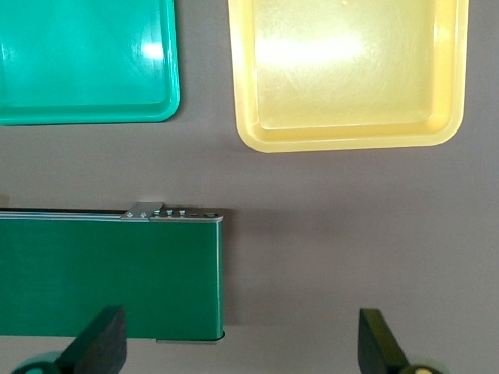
(1) What left/right and up/down correction puts the yellow tray @ (348,15) dead ahead of the jaws?
Solution: Right 10.3 cm; up 20.8 cm
(2) Still short of the yellow tray @ (348,15) after the jaws advance 74 cm straight ahead? Answer yes or no.
Solution: No
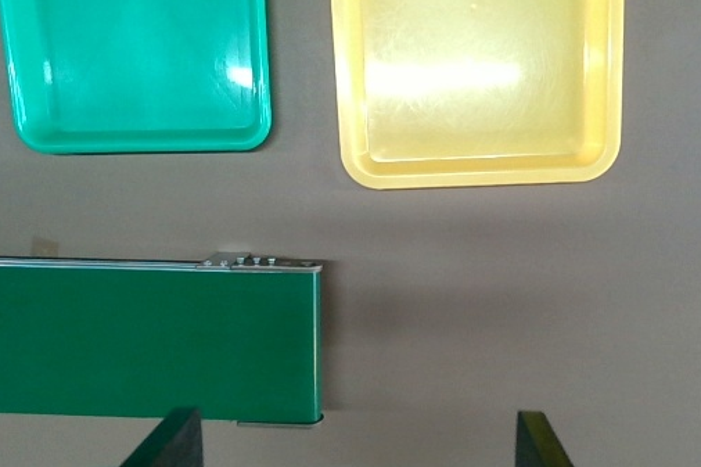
(3) What left/right and up/down correction puts the yellow tray @ (477,4) dead ahead of the jaws?
Solution: Right 8.8 cm; up 23.2 cm
(4) Still short of the yellow tray @ (477,4) after the jaws advance 16 cm straight ahead? Answer yes or no.
Solution: Yes
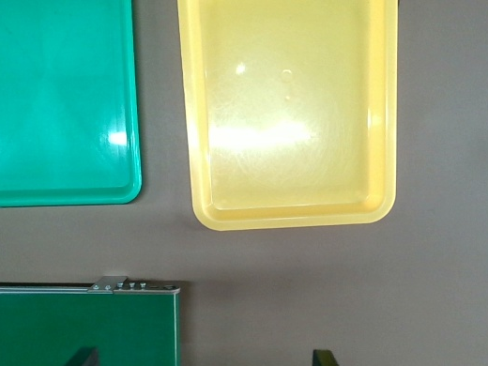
(5) What left/right and up/down correction puts the yellow tray @ (290,79) dead ahead of the jaws?
Solution: Right 8.9 cm; up 21.5 cm
(6) Still short of the yellow tray @ (290,79) after the jaws advance 50 cm straight ahead? Answer yes or no.
Solution: No
